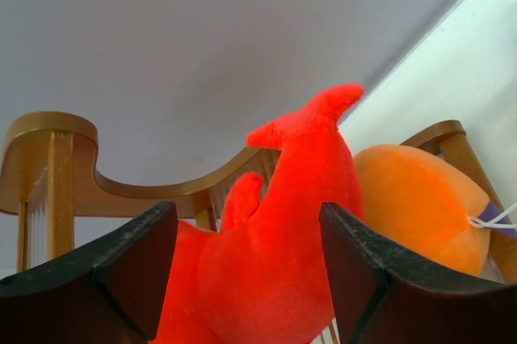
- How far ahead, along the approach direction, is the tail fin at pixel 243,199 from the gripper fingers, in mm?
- It's 27 millimetres.
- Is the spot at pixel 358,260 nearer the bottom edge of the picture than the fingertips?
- Yes.
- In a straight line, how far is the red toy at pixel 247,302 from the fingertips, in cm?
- Around 5.0 centimetres, I'd say.
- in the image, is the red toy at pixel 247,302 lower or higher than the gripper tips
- In the image, the red toy at pixel 247,302 appears lower than the gripper tips.
